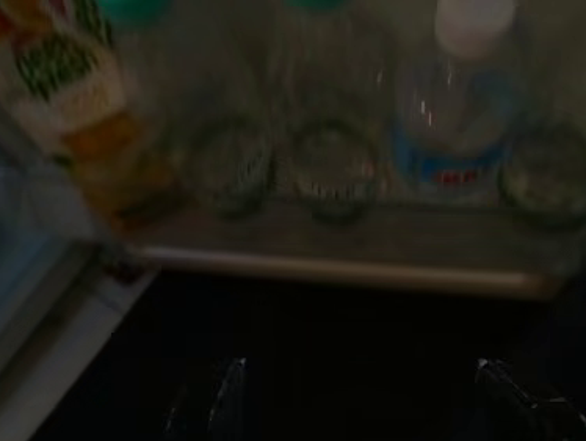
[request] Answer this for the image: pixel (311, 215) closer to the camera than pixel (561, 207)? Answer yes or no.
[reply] No
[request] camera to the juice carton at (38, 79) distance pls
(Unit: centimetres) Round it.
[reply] 33
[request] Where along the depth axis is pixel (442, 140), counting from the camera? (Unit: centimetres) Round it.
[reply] 31
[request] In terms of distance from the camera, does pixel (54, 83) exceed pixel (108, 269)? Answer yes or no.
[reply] No
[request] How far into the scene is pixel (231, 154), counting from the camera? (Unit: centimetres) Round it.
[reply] 37
